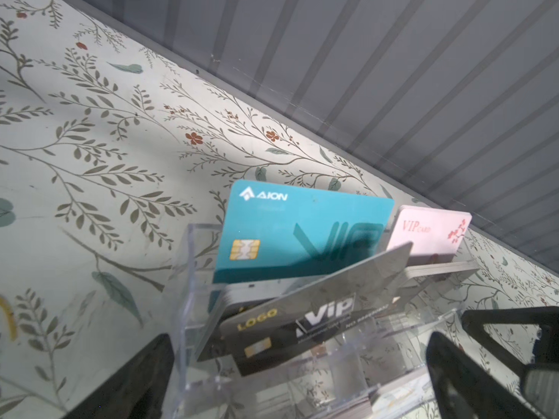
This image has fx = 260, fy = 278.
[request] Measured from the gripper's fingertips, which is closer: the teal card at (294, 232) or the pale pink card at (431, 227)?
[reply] the teal card
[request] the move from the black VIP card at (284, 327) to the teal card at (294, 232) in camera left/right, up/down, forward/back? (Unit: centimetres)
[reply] right by 0.5 centimeters, up by 3.9 centimeters, back by 0.8 centimeters
